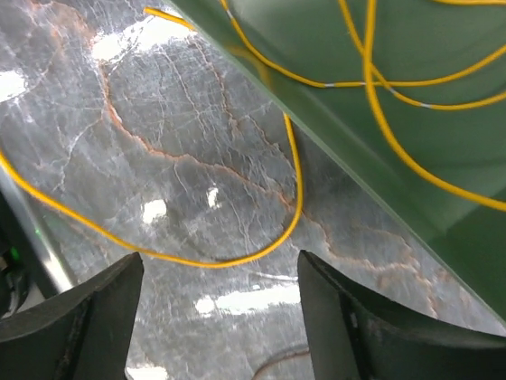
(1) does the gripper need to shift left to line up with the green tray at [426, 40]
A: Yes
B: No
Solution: B: No
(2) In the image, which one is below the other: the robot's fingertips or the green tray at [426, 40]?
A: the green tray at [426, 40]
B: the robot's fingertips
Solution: B: the robot's fingertips
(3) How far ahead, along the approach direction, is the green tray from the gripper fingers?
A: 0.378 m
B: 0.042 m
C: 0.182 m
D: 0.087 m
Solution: B: 0.042 m
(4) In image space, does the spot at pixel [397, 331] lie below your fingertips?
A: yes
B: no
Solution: A: yes
